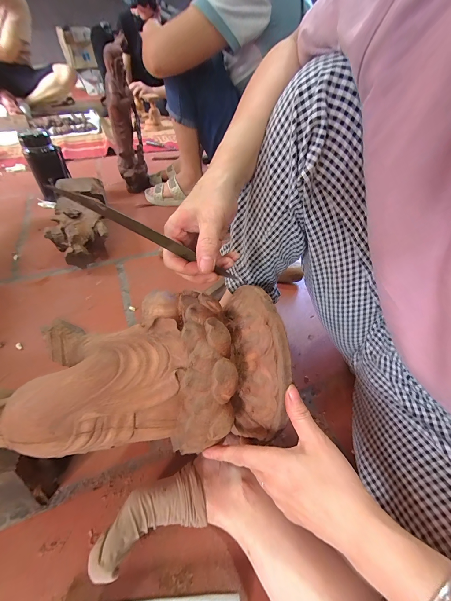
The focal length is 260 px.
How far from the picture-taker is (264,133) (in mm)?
297

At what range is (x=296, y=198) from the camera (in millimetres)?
290

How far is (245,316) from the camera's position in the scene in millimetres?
326

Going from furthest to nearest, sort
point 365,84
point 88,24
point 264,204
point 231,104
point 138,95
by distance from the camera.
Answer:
point 88,24
point 138,95
point 231,104
point 264,204
point 365,84

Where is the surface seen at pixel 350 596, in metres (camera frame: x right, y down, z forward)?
(0.107, 0.255, 0.220)

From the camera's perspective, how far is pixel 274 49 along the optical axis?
11.81 inches

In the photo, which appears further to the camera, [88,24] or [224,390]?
[88,24]

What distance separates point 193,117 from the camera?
28.98 inches

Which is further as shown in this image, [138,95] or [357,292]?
[138,95]

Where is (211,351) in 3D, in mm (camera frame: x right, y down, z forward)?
(-14, 53, 265)

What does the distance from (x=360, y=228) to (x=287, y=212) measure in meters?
0.086

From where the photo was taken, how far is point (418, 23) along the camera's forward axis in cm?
17.2

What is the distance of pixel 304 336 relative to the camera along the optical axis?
56.1 cm

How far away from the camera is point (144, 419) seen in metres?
0.268

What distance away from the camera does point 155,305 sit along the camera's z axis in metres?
0.295

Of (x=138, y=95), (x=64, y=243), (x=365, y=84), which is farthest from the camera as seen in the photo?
(x=138, y=95)

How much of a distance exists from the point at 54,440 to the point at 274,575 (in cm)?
25.5

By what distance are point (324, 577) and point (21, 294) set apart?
0.729m

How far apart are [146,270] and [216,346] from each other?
48.4 centimetres

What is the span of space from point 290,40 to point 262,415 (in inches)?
17.06

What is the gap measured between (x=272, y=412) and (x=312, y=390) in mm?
228

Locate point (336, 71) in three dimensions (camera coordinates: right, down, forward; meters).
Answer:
(0.100, -0.208, 0.232)

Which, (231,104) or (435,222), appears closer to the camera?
(435,222)
